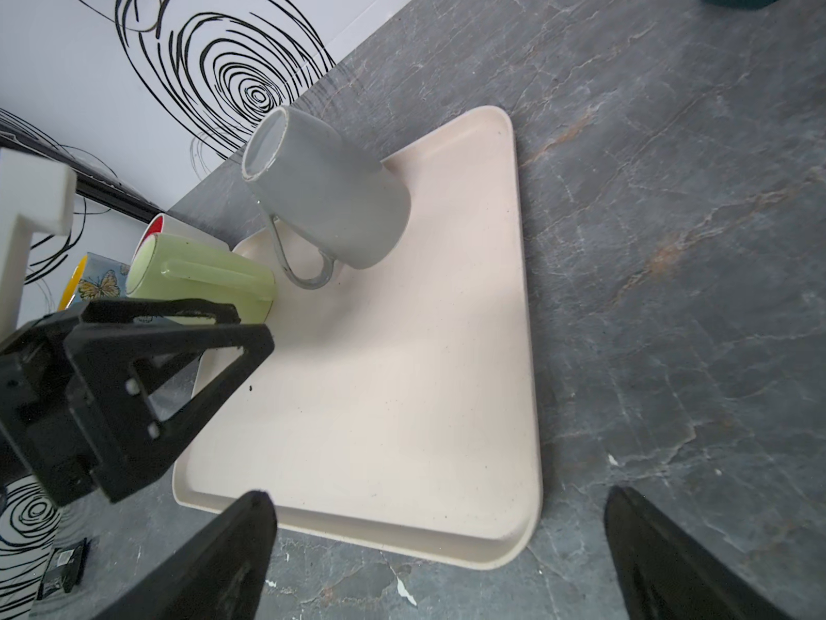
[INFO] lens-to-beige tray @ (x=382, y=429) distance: 23.3 centimetres.
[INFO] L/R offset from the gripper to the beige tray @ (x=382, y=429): 4.0 centimetres to the left.
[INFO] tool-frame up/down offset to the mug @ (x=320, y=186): 5.3 centimetres up.
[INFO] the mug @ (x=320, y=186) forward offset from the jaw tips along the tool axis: 17.4 centimetres.
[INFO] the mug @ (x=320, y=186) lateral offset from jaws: 8.0 centimetres to the left.
